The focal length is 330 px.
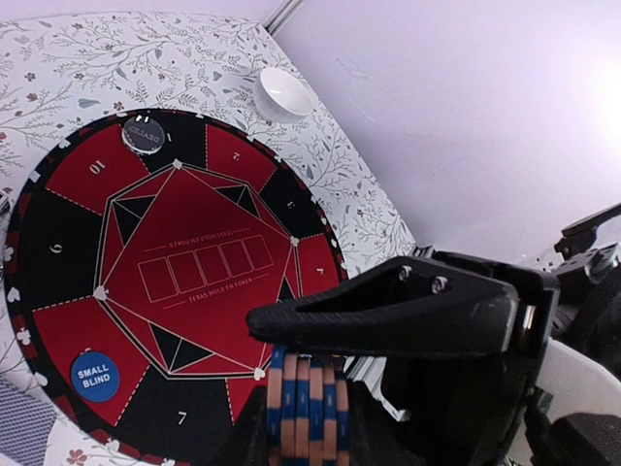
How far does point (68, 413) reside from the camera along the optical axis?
0.21 metres

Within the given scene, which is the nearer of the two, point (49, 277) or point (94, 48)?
point (49, 277)

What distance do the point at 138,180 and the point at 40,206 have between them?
0.418ft

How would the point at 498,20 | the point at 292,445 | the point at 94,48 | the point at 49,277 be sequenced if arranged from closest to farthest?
the point at 292,445 → the point at 49,277 → the point at 94,48 → the point at 498,20

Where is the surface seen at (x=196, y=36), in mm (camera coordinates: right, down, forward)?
(-222, -385, 559)

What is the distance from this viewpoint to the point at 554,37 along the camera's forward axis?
0.46 metres

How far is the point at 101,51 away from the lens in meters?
0.40

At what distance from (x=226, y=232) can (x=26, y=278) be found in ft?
0.84

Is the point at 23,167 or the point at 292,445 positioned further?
the point at 23,167

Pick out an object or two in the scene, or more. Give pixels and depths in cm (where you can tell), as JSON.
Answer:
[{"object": "blue small-blind button", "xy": [94, 375], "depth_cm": 24.7}, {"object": "white bowl", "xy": [283, 94]}, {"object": "round dealer disc", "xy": [145, 134], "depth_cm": 39.3}]

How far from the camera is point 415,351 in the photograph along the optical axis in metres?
0.09

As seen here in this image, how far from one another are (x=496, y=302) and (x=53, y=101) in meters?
0.49

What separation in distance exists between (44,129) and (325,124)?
1.859 ft

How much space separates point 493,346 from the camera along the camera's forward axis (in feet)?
0.27

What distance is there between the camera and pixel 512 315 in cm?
8.3

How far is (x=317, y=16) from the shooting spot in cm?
73.4

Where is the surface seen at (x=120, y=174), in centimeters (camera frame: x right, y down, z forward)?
(-22.6, -6.6, 35.4)

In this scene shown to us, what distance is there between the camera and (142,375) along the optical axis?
0.922 ft
